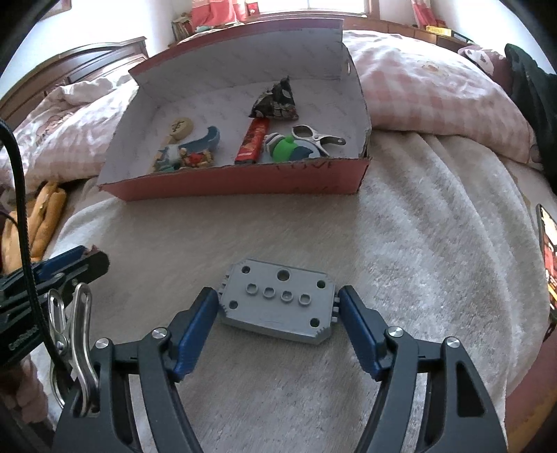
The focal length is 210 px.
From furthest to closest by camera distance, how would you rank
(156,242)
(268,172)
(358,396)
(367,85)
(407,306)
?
1. (367,85)
2. (156,242)
3. (268,172)
4. (407,306)
5. (358,396)

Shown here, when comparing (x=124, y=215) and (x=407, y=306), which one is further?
(x=124, y=215)

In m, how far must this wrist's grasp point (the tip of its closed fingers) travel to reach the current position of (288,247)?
0.035

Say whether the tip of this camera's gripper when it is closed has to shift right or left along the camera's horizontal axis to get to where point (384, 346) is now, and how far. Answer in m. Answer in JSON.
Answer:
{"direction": "right", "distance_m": 0.038}

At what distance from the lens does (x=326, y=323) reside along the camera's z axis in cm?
10.4

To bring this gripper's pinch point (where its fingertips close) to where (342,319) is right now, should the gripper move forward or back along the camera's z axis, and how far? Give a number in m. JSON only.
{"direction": "back", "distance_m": 0.024}

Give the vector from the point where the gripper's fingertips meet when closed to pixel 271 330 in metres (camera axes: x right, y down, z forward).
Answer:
(-0.005, 0.014, -0.024)

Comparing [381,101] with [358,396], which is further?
[381,101]

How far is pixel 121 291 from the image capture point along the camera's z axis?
0.474 ft

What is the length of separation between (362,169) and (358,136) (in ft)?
0.175

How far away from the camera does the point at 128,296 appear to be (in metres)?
0.141

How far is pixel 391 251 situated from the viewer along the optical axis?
0.136 m

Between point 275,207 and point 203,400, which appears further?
point 275,207

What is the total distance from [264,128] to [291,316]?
0.167 metres

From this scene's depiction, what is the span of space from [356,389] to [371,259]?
8.5 cm

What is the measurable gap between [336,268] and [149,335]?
11.4 centimetres

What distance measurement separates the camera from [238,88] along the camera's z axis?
0.760 feet

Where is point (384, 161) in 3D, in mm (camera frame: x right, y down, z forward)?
(109, -75, 192)

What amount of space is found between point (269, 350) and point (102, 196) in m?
0.328

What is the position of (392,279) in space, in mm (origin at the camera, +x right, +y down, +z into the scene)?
(75, 30, 125)

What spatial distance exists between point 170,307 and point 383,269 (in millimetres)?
151

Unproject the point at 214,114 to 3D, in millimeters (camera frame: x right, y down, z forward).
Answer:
(-78, -148, 225)

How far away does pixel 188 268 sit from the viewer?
15.0 cm

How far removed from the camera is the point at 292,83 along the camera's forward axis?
219mm

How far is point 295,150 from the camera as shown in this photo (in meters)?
0.155

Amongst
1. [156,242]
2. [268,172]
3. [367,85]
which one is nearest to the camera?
[268,172]

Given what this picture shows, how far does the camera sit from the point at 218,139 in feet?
0.629
